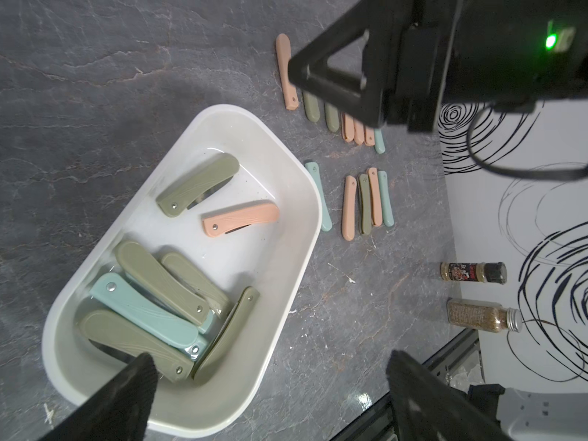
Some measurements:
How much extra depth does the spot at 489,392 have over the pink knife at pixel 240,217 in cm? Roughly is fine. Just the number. 13
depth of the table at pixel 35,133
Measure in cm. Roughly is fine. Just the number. 18
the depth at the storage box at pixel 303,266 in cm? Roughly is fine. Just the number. 26
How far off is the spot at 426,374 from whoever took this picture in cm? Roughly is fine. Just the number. 8
